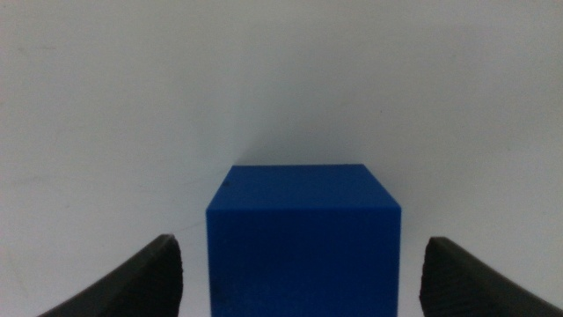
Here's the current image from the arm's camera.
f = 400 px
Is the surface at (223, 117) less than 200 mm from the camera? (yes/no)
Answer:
Yes.
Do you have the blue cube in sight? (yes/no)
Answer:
Yes.
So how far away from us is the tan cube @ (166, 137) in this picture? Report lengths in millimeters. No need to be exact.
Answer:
Not found.
